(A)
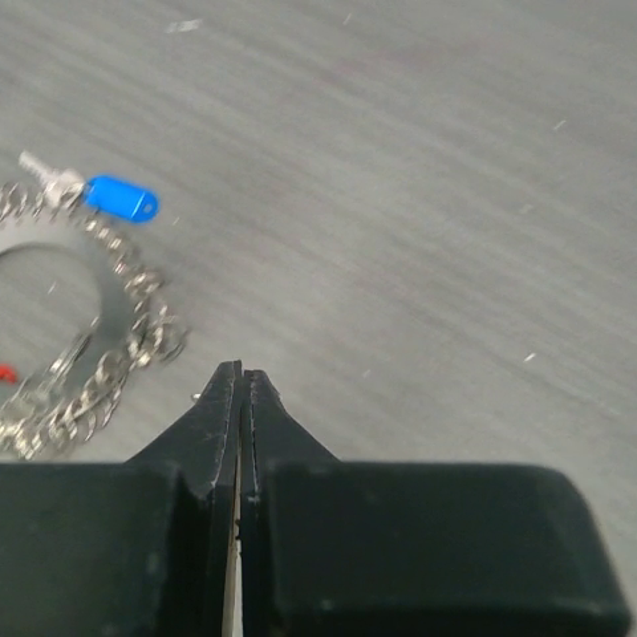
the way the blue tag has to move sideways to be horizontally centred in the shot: right.
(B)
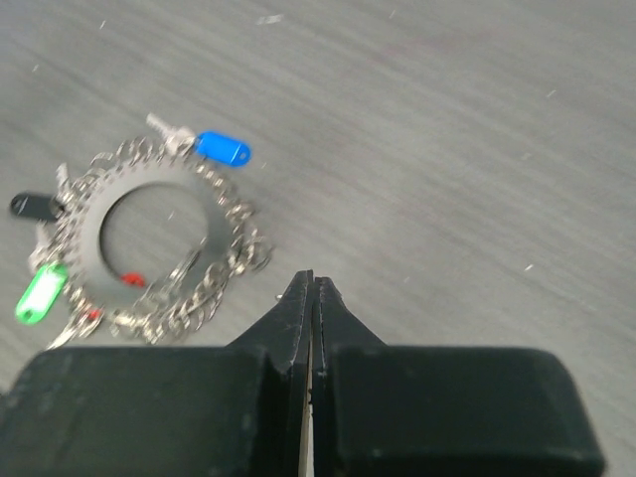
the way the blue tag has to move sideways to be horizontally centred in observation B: right.
